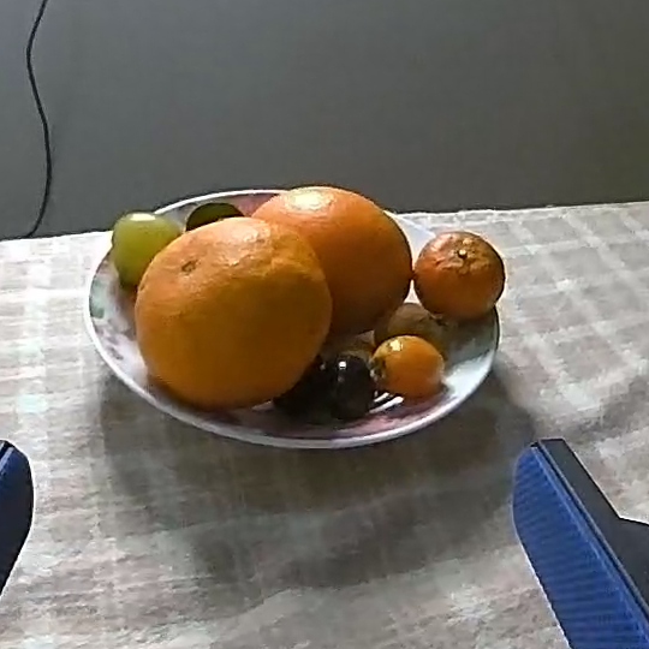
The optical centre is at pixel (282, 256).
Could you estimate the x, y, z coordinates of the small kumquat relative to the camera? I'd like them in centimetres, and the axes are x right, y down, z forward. (5.0, 4.2, 27.1)
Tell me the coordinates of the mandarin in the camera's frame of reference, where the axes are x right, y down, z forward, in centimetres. (7.5, 0.9, 29.4)
